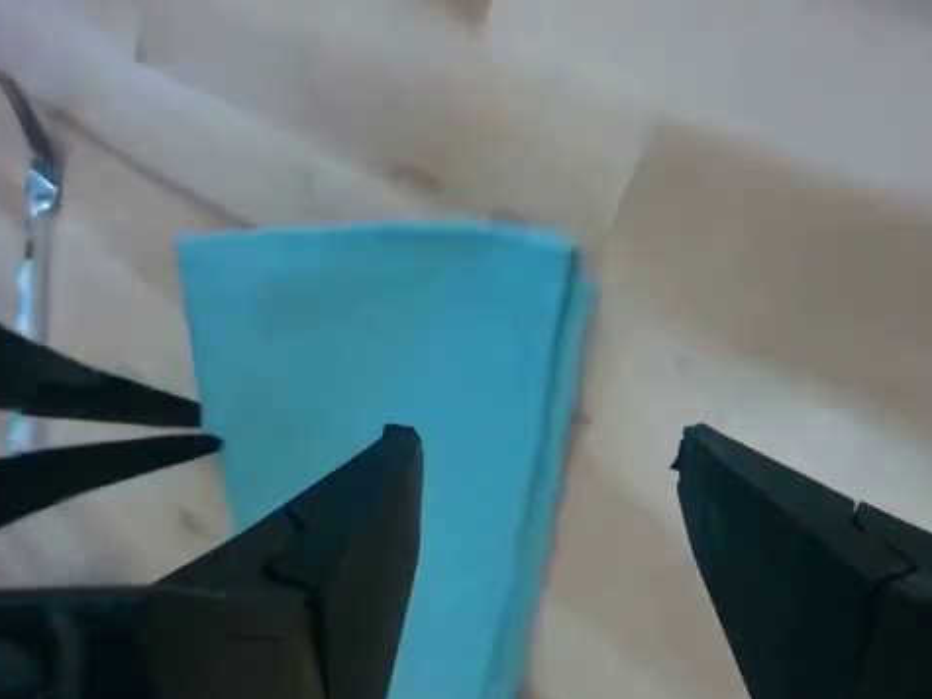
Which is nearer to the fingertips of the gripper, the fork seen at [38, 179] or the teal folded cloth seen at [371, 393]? The teal folded cloth.
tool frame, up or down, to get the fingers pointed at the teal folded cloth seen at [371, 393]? Down.
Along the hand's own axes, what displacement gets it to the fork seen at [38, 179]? 24.4 cm left, 2.5 cm up and 22.9 cm forward.
